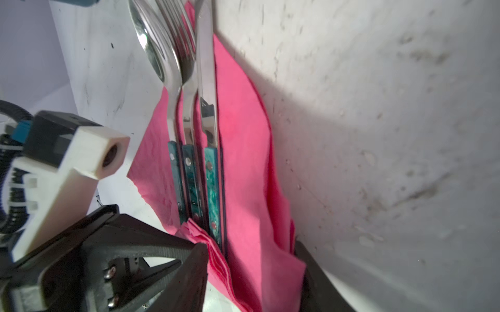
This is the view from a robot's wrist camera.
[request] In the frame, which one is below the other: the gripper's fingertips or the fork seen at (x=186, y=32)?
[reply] The gripper's fingertips
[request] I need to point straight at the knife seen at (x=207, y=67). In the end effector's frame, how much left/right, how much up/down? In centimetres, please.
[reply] 2.3 left and 8.1 up
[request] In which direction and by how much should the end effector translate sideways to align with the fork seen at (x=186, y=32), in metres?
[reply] 0.038 left
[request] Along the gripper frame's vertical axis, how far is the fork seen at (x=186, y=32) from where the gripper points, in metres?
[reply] 0.101 up
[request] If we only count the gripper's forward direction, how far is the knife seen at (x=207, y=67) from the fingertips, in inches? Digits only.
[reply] 2.4
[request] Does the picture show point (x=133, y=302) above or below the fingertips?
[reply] Below
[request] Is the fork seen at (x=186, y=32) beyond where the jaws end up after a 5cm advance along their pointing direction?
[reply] Yes
